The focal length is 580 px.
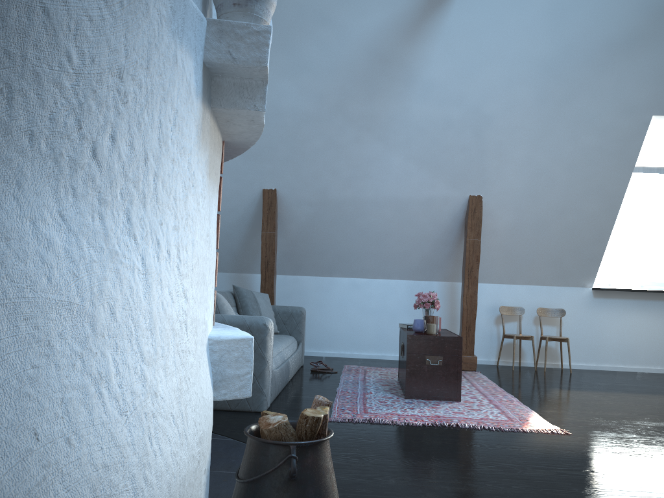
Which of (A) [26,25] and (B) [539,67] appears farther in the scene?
(B) [539,67]

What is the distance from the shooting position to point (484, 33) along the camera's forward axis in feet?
16.8

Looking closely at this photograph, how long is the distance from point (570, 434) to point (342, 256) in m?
3.66

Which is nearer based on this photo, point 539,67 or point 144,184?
point 144,184

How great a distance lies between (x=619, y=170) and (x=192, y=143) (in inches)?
212

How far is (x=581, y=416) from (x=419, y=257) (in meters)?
2.95

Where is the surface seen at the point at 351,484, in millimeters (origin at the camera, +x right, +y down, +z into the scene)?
(81, 996, 2430)

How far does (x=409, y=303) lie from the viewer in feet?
22.5

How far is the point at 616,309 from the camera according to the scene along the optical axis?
6724 millimetres

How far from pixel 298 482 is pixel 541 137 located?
4.74 m

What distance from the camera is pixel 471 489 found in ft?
7.97

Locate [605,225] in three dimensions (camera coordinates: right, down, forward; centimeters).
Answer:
(297, -25, 624)

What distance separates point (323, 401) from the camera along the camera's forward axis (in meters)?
2.15

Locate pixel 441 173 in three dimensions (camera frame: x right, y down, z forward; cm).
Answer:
(114, -79, 599)

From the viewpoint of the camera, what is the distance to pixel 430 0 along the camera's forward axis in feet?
16.4

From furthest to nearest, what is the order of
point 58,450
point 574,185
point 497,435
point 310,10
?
point 574,185, point 310,10, point 497,435, point 58,450

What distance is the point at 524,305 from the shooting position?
6.79 meters

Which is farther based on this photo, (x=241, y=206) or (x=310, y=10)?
(x=241, y=206)

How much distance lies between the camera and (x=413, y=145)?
5.83m

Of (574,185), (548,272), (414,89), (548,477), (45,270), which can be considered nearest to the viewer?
(45,270)

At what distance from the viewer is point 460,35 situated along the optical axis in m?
5.16

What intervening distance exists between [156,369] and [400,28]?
4.62 meters

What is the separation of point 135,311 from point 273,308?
4.75 meters
